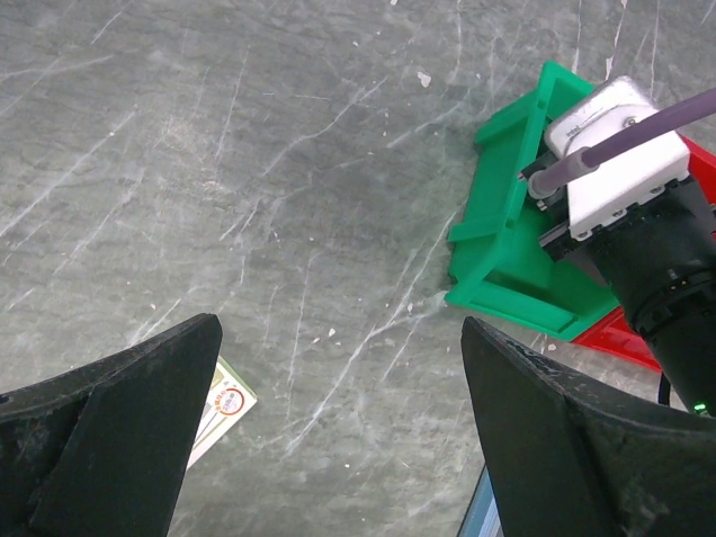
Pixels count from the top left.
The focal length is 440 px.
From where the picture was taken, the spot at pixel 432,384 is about thirty-six centimetres away.
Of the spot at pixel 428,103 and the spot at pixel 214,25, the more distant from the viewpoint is the spot at pixel 428,103.
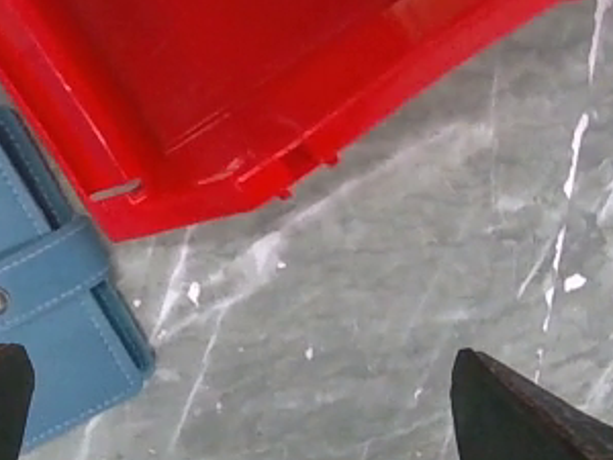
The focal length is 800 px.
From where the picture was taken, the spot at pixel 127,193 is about twenty-two centimetres away.
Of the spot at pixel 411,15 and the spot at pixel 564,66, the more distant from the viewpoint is the spot at pixel 564,66.
